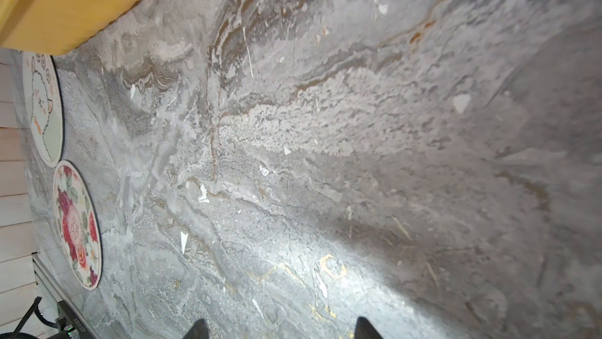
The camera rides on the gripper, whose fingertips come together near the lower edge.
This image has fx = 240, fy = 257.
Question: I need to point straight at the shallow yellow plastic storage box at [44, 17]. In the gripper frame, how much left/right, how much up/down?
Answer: Left: 0.184 m; up: 0.119 m.

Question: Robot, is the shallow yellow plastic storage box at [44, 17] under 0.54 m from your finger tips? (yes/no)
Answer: Yes.

